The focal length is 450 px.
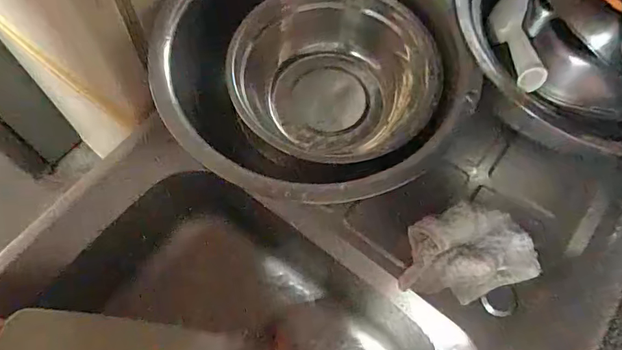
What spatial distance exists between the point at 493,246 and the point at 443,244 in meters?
0.056

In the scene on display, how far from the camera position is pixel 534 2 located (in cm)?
53.1

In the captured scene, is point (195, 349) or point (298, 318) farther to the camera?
point (298, 318)

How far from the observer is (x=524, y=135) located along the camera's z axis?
0.535 meters

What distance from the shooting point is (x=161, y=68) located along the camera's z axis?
47.0 cm

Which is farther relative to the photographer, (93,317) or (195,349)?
(195,349)

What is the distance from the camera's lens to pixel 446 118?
0.447 meters

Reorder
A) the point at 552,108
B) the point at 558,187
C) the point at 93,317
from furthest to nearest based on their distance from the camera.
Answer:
1. the point at 558,187
2. the point at 552,108
3. the point at 93,317

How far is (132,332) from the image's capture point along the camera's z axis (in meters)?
0.450

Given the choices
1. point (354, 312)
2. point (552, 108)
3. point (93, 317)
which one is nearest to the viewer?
point (93, 317)

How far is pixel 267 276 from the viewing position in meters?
0.636

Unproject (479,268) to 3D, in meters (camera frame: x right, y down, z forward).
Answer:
(0.169, 0.094, 0.451)

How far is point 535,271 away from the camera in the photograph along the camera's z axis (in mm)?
470

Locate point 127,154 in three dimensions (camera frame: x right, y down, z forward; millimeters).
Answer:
(-221, -25, 531)

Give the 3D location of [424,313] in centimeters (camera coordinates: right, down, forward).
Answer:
(12.0, 14.7, 47.0)

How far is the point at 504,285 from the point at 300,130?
286 mm

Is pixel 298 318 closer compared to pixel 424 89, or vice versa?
pixel 424 89

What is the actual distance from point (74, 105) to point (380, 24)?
3.193 feet

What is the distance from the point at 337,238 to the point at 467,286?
145mm

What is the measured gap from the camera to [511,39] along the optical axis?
0.533 meters

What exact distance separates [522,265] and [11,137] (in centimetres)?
133.6

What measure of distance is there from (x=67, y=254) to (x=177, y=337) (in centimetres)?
16.5

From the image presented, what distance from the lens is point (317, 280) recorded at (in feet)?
2.067
